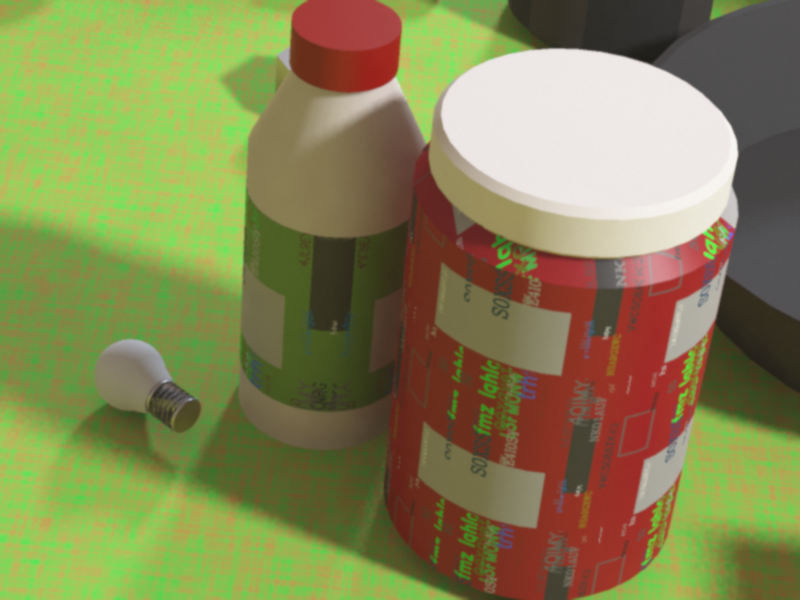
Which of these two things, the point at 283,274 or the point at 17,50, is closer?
the point at 283,274

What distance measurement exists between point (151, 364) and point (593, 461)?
14.8cm

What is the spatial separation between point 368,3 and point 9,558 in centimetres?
18.2

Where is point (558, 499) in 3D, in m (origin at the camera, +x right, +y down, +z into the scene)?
(0.042, 0.052, 0.530)

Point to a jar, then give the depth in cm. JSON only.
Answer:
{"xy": [556, 320], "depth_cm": 49.4}

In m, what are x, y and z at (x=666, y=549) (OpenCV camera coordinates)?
(0.077, 0.072, 0.582)

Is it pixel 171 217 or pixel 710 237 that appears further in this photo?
pixel 171 217

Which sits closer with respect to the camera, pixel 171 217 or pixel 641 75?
pixel 641 75

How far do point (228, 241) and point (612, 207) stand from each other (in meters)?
0.231

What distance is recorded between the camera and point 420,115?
0.755 metres

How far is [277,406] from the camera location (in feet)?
1.963

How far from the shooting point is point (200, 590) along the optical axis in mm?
555

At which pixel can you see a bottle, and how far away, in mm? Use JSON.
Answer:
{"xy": [328, 231], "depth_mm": 555}

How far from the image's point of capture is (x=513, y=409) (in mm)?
514

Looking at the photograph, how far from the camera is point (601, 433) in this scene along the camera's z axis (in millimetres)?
518

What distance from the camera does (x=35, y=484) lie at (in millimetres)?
583

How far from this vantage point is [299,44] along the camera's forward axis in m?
0.538

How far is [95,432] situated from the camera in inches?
23.71

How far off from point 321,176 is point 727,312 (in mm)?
161
